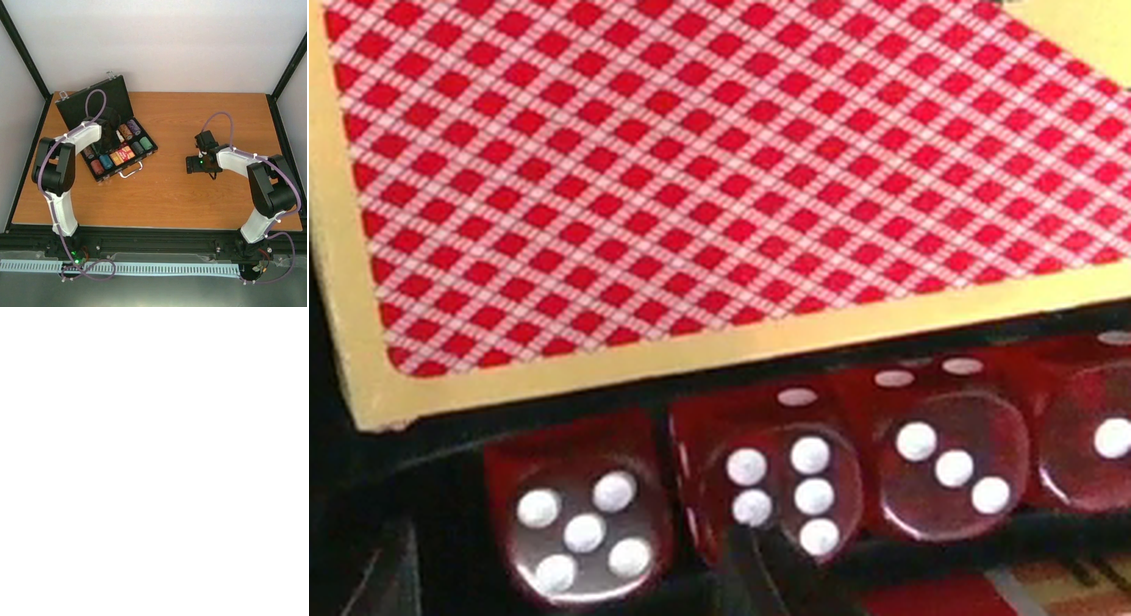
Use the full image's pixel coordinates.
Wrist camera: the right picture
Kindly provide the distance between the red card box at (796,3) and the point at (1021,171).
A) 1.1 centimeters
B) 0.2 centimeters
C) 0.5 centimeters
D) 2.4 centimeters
D)
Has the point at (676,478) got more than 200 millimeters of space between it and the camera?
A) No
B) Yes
A)
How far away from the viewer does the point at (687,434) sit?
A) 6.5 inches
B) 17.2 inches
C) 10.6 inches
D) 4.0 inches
D)
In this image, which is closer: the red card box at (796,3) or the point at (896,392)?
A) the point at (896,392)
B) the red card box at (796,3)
B)
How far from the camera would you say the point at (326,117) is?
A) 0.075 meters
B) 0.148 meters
A)
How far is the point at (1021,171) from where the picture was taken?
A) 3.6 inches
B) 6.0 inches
A)
